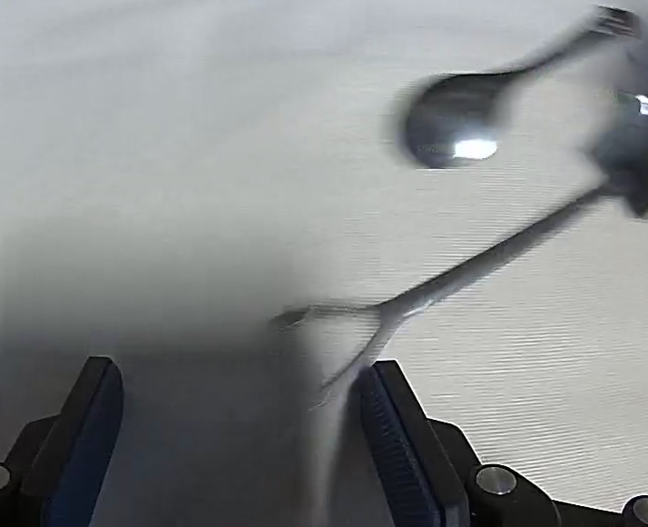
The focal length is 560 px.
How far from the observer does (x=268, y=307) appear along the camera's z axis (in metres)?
0.136

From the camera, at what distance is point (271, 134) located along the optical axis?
0.518ft

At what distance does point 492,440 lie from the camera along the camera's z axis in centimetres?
12.4

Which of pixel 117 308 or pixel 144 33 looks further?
pixel 144 33

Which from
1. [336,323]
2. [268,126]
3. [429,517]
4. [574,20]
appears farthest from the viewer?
[574,20]

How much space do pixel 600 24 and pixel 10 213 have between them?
0.223 m

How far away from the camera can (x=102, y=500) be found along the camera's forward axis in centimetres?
11.3

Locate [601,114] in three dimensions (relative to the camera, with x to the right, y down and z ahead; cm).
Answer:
(9.6, -4.8, 16.9)

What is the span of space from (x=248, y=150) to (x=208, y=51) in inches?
1.73

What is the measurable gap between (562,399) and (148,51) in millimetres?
163

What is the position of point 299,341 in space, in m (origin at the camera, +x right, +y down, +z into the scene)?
(-0.006, 0.019, 0.133)

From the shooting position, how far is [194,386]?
4.98 inches

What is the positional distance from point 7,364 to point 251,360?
0.063 m

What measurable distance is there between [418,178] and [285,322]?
0.055 metres

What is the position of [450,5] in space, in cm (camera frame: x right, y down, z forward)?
(4.9, -9.3, 18.7)

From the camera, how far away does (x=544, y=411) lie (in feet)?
0.419

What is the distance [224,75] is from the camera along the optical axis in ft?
0.547

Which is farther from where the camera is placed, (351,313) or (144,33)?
(144,33)

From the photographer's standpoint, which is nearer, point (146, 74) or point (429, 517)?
point (429, 517)

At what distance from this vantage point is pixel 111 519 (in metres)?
0.111

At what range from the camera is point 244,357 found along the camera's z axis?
0.130m

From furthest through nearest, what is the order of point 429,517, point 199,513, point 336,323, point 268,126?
point 268,126, point 336,323, point 199,513, point 429,517

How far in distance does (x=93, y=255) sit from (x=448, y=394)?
0.097 m
